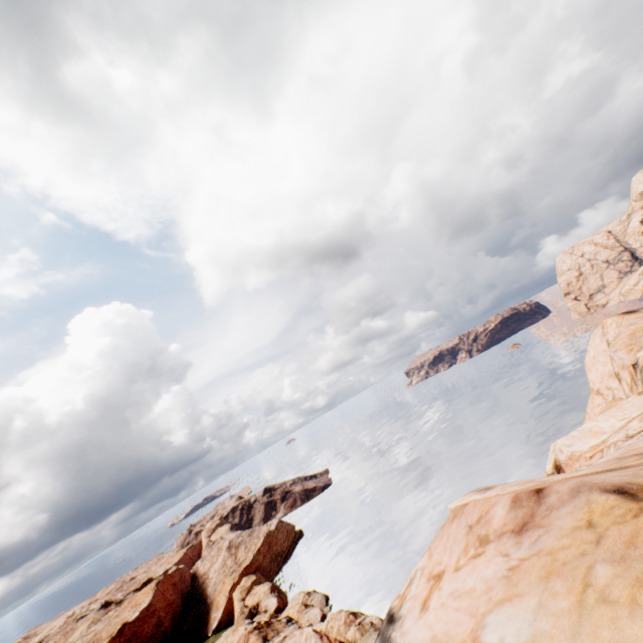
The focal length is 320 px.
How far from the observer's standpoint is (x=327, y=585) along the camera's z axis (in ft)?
169

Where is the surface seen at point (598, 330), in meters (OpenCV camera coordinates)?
(25.64, 0.79, 29.78)

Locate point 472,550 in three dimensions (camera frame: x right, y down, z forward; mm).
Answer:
(2251, 3402, 4785)

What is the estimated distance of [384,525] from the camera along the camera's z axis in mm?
59594

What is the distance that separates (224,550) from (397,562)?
1872 inches

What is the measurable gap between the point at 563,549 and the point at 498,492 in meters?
8.85

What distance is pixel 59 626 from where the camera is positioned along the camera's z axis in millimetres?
77438

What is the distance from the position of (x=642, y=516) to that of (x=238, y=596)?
69.7m

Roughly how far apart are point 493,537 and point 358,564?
2374 inches

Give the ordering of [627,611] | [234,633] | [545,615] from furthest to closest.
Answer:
1. [234,633]
2. [545,615]
3. [627,611]

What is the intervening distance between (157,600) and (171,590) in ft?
19.9

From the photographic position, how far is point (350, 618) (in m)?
35.0

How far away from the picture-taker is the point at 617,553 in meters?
2.58

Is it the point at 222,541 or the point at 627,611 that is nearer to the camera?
the point at 627,611

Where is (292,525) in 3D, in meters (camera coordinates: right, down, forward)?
(-6.43, 45.95, 72.25)

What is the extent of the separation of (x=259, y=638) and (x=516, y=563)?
1628 inches

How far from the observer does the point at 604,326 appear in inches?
1131

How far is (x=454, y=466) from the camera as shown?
2633 inches

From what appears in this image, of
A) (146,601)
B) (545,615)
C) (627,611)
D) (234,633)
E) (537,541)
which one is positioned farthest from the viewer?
(146,601)

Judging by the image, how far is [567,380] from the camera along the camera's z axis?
3056 inches

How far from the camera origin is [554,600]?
272cm

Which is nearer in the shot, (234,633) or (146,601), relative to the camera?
(234,633)
